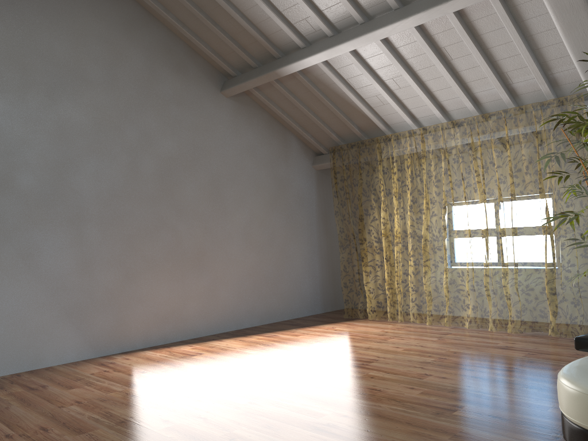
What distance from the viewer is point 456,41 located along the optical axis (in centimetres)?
533

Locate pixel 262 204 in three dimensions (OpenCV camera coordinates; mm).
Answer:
(-462, -237, 7388)

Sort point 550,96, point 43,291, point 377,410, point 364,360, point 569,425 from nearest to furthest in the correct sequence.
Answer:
point 569,425 → point 377,410 → point 364,360 → point 43,291 → point 550,96

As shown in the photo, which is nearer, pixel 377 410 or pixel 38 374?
pixel 377 410

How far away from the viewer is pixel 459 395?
3.63m

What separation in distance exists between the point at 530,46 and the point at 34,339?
5.79 m

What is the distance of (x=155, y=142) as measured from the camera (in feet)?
20.4

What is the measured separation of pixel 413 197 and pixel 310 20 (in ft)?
36.3

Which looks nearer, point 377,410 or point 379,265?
point 377,410

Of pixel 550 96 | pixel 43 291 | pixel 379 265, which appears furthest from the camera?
pixel 379 265

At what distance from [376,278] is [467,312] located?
160 inches

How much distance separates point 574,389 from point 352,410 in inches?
55.4

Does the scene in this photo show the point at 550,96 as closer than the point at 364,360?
No

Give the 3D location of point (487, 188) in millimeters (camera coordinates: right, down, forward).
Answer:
(5318, -890, 13973)

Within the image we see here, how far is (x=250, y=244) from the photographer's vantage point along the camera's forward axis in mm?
7176

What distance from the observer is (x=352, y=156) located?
17.8 metres

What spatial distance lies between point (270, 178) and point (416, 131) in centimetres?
917

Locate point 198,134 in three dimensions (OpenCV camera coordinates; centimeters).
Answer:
(-125, -113, 667)

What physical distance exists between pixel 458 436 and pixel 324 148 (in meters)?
5.68

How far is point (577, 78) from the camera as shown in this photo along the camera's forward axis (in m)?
5.34

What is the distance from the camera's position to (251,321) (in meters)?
7.10

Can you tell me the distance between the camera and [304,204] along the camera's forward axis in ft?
26.3

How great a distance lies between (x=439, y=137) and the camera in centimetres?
1489
